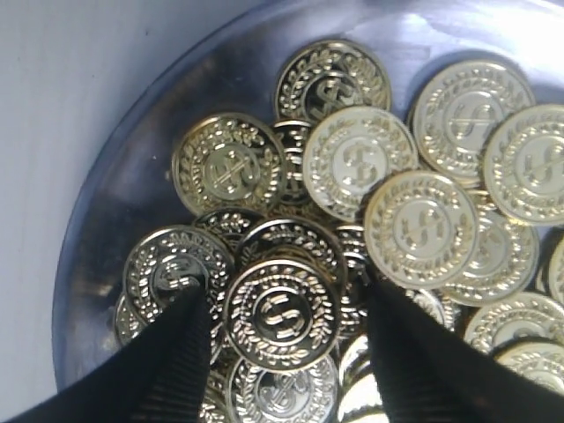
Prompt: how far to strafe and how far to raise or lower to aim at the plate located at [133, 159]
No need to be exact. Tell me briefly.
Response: It needs 45mm to the left and 39mm up.

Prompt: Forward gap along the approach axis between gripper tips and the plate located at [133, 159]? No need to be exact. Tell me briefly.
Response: Roughly 24mm.

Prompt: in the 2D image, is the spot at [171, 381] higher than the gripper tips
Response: No.

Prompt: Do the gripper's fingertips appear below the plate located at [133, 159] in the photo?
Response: Yes.

